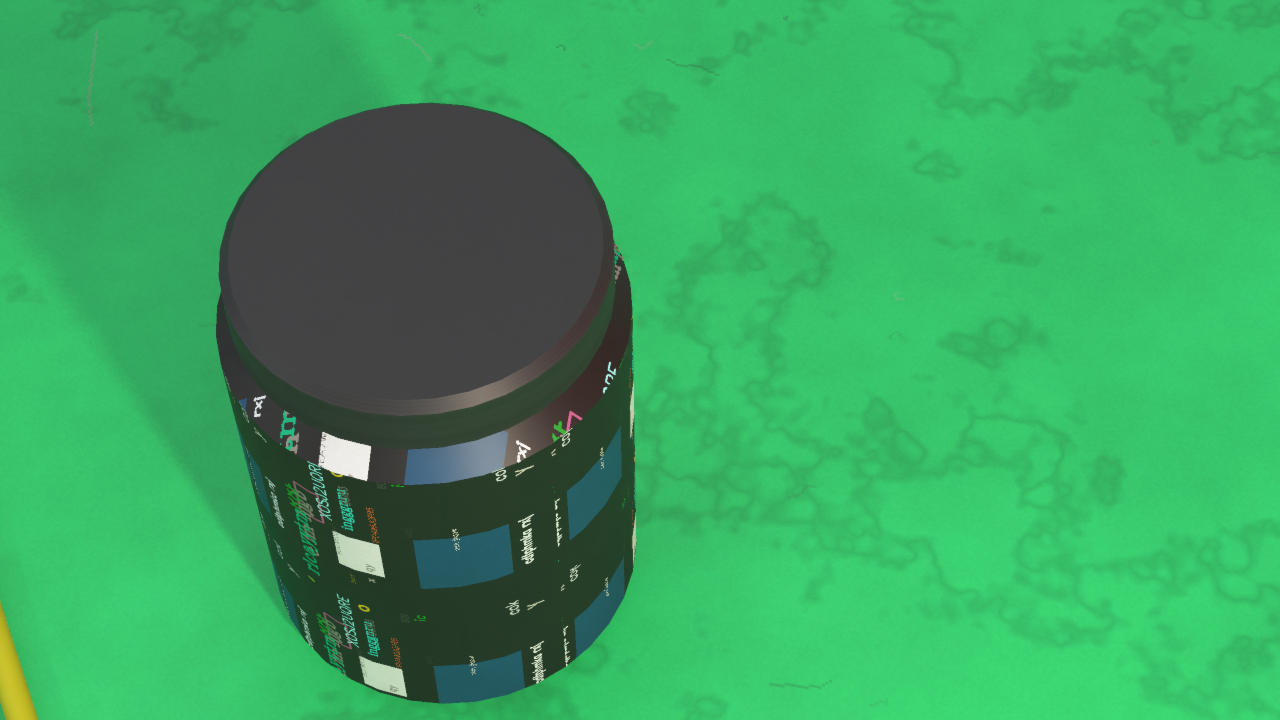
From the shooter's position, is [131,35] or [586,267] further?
[131,35]

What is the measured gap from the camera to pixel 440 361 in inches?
17.14

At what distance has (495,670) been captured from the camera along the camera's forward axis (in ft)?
1.661

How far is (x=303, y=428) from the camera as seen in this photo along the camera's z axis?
447 millimetres

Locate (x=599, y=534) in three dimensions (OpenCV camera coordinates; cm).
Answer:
(-0.8, 3.6, 49.2)

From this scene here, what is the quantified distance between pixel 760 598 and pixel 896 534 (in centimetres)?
3.5

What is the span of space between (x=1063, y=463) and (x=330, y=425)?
194 millimetres

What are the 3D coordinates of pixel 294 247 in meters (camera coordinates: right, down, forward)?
(-0.065, -0.021, 0.451)

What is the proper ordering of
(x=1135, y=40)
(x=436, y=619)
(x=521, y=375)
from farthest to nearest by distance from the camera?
(x=1135, y=40) > (x=436, y=619) > (x=521, y=375)

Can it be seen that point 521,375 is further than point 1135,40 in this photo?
No

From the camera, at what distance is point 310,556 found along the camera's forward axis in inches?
18.94

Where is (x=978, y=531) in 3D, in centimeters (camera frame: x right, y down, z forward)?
(7.7, 3.9, 54.6)

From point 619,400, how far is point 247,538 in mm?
120

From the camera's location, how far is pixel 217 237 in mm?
596

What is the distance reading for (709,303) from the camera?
1.915 feet

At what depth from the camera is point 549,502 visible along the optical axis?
18.27 inches

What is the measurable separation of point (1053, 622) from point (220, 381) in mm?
202

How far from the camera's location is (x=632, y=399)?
1.596 feet

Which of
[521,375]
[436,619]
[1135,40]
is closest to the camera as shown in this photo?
[521,375]

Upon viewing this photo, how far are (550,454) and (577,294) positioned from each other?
0.102ft

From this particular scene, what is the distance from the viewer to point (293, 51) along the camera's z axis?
632 mm
